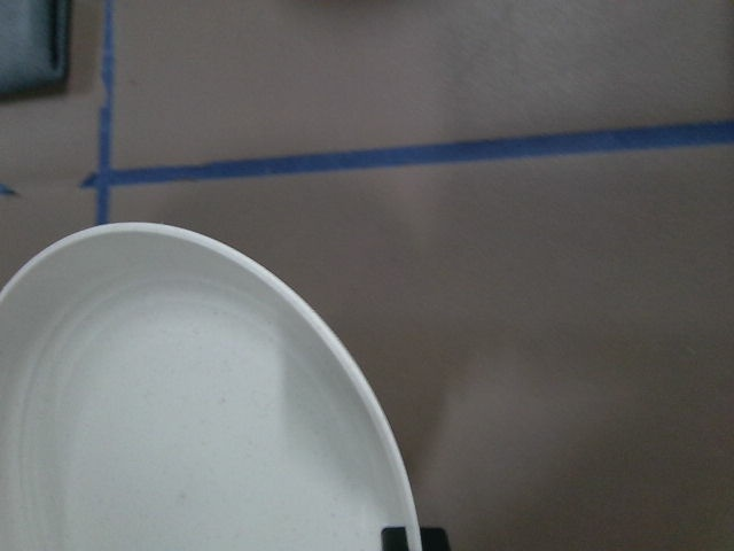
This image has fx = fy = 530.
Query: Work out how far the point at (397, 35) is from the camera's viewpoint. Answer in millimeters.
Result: approximately 273 millimetres
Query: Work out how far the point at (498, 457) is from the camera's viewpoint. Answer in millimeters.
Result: approximately 247 millimetres
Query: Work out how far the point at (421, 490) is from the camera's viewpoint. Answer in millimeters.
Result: approximately 256 millimetres
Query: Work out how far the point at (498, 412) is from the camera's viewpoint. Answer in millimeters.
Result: approximately 248 millimetres
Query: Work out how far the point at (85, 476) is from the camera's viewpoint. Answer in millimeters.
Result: approximately 220 millimetres
